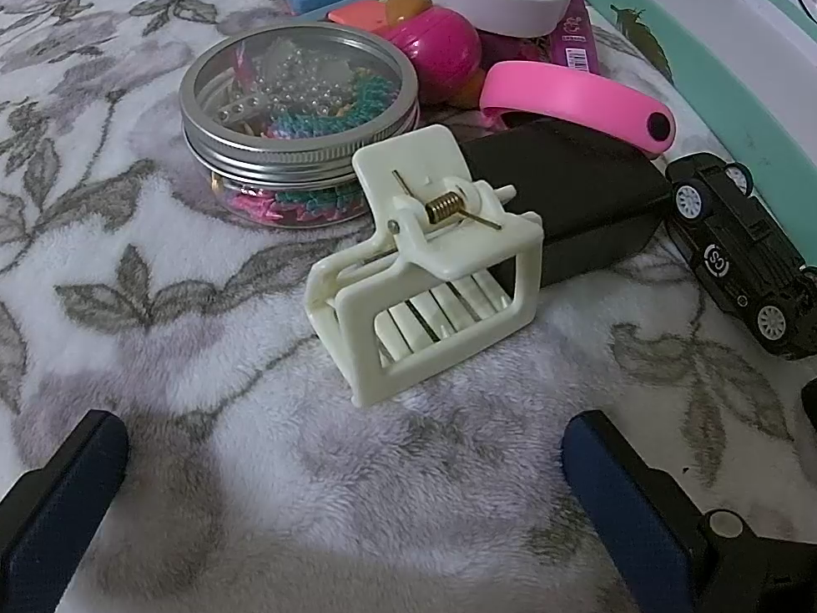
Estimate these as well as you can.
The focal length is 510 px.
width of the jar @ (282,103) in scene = 6.2 centimetres.
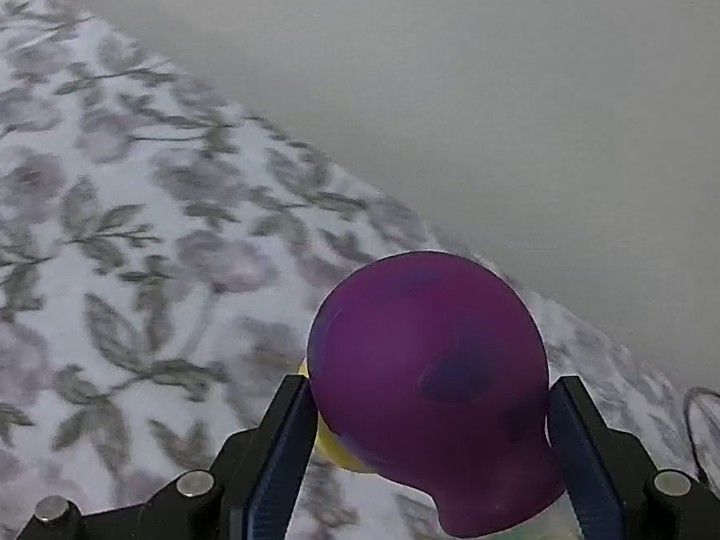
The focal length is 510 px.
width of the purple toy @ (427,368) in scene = 5.2 centimetres.
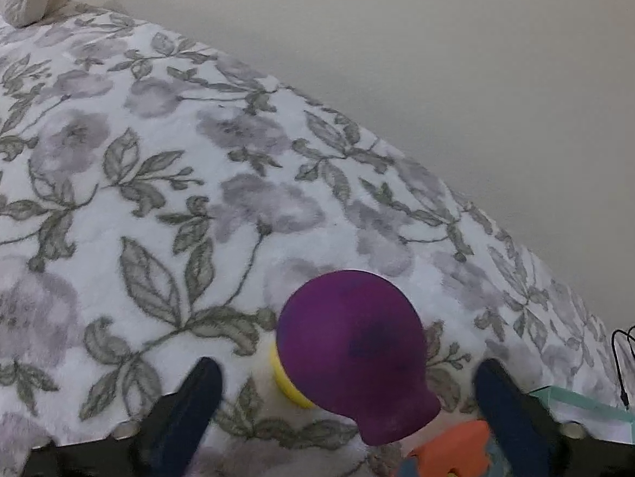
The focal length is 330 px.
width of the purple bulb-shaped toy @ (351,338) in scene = 5.4 centimetres.
